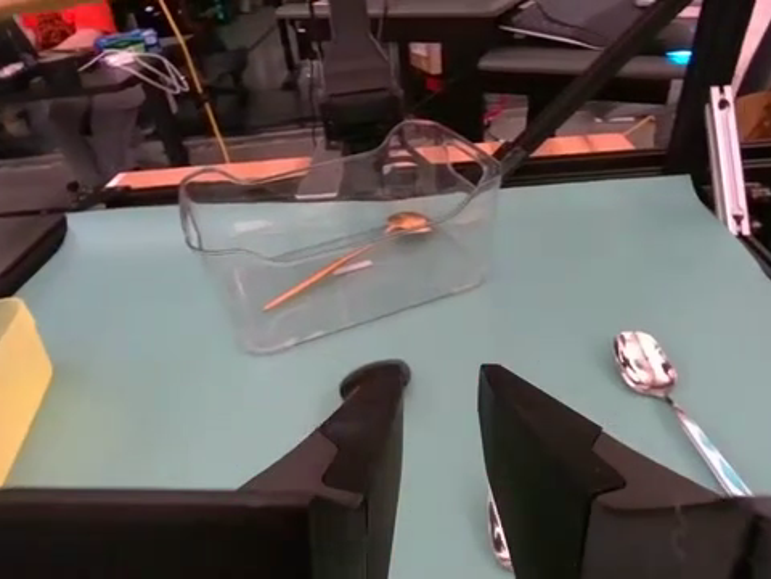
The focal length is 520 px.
[request] Pick the copper spoon handle at (350, 256) as your reference: is the silver spoon at (648, 372) to the left or to the right in the frame?
[reply] right
[request] To get the copper spoon handle at (350, 256) onto the silver spoon at (648, 372), is the required image direction down or up?
[reply] down
